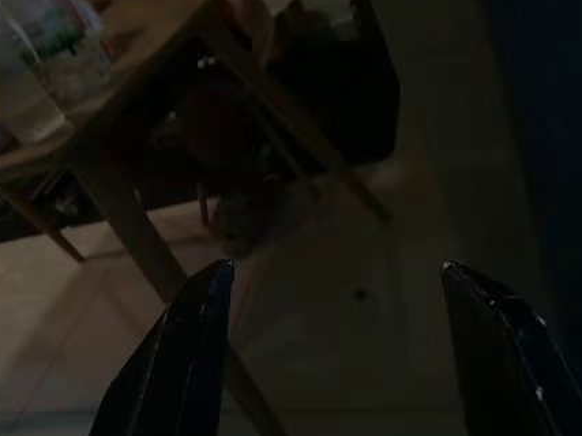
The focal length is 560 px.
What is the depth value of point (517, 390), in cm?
7.7 cm
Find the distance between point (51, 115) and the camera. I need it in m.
0.622 m
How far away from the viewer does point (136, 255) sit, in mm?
705 mm
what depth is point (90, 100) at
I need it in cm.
65.5 cm
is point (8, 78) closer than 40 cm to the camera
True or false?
False
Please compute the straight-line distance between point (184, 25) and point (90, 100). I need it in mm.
182 mm
